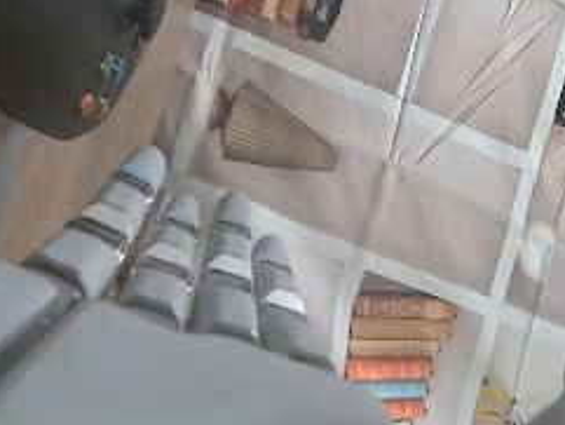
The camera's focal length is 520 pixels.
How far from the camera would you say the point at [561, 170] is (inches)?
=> 21.9 inches
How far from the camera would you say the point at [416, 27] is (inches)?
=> 21.5 inches
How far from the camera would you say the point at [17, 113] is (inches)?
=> 7.2 inches
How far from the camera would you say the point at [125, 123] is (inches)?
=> 15.7 inches
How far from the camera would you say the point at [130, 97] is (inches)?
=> 15.4 inches
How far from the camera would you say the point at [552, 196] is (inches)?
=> 21.9 inches
